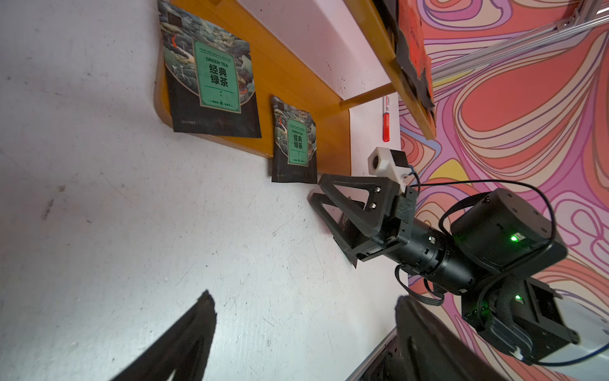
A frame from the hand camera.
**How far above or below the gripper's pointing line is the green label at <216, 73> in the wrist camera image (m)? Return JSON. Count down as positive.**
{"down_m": -0.087}

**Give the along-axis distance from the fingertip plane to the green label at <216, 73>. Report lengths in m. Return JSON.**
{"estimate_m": 0.139}

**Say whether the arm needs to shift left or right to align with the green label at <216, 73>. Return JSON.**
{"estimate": "left"}

